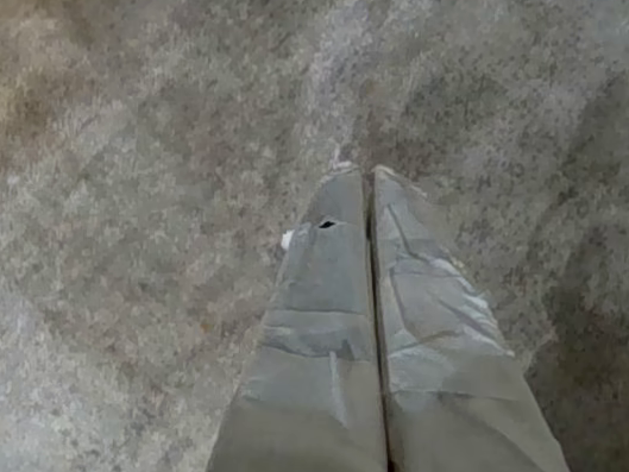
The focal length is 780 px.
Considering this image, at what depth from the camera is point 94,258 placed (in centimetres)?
57.5

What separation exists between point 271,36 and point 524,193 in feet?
0.72

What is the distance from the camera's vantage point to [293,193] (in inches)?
22.64

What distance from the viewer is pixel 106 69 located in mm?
571

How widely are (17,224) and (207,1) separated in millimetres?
220

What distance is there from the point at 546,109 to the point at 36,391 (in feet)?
1.44

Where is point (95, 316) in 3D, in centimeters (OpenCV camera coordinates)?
(-16.6, 6.2, 57.7)

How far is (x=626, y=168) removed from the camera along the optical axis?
57.5 cm

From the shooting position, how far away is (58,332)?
1.894ft

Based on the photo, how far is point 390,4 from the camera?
0.57 metres

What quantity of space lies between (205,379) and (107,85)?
233 millimetres

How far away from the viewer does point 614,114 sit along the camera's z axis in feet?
1.88

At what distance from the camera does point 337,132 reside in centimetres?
57.3

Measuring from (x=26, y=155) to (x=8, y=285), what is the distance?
0.328 ft

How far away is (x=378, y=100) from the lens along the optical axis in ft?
1.88

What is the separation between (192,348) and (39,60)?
0.805ft

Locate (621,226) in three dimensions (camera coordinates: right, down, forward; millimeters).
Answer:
(227, -6, 577)

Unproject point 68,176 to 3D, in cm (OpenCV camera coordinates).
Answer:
(-18.6, -4.4, 57.3)
